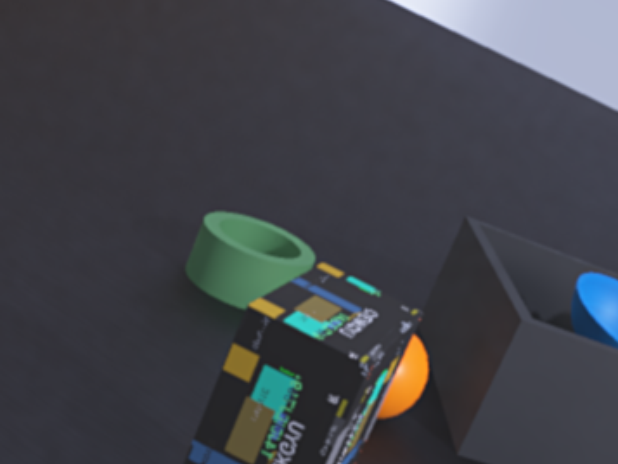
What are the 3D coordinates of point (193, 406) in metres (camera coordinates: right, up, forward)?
(-0.076, -0.117, 0.707)

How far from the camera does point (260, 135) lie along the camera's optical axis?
1.512 metres

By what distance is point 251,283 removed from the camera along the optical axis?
34.91 inches

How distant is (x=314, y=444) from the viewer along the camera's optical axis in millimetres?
468

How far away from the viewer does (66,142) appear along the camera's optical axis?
44.88 inches

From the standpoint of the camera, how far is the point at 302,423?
46.8 cm

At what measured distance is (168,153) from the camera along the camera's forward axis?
4.100 ft

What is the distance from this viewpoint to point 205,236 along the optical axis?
903 mm

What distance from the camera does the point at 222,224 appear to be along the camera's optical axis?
37.02 inches

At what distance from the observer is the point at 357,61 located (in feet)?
8.975
